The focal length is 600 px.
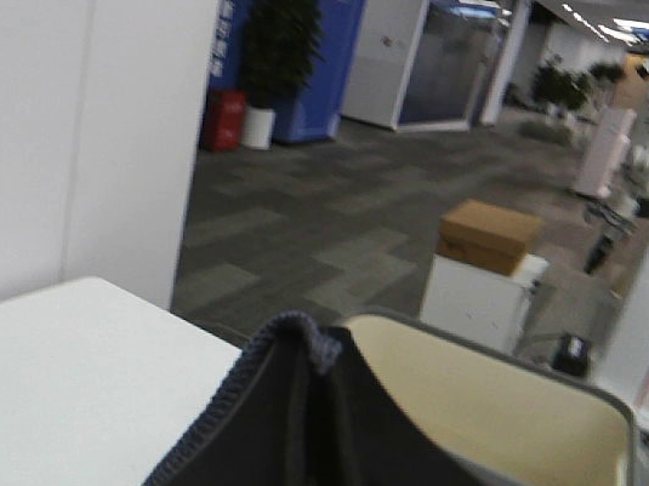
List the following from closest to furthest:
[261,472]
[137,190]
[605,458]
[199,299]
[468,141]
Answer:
[261,472] → [605,458] → [137,190] → [199,299] → [468,141]

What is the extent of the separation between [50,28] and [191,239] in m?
2.44

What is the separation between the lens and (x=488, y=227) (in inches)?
84.56

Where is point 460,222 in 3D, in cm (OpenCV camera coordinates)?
(48.5, -7.5, 215.1)

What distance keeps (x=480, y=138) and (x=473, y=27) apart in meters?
1.24

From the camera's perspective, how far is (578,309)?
3402 millimetres

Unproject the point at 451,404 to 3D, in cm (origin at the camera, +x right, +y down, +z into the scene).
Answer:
(16.9, 21.4, 81.6)

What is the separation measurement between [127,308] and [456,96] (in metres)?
6.22

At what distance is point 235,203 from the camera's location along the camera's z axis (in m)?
4.14

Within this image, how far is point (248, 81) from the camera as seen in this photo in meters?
5.70

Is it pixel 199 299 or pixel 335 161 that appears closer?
pixel 199 299

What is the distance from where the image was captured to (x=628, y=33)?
5.90 meters

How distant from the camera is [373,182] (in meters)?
5.31

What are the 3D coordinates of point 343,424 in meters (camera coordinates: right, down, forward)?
(0.003, 0.025, 0.083)

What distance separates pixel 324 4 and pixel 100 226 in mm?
5056

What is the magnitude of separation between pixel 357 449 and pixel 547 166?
7.01 m

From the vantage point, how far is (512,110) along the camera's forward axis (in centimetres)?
657.5

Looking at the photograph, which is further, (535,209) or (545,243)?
(535,209)

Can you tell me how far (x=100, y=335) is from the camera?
1.02m

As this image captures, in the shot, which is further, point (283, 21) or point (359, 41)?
point (359, 41)

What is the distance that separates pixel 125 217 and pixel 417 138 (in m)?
6.36

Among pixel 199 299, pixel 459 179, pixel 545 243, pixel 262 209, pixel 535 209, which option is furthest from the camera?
pixel 459 179

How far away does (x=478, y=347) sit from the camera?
0.80 m
